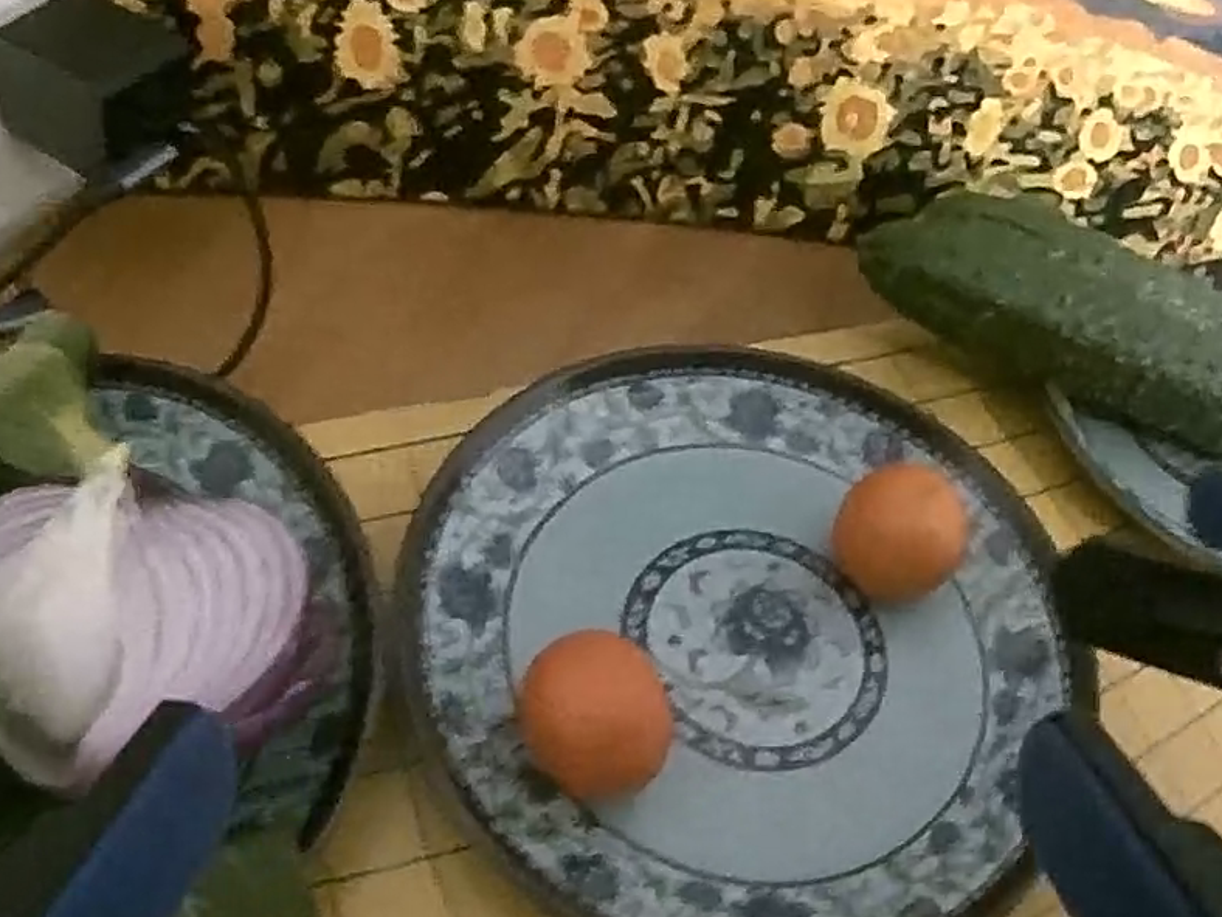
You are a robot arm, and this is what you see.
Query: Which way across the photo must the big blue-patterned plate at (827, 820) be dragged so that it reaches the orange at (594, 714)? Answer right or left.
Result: left
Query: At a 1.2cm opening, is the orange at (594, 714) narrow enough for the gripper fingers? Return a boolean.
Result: False
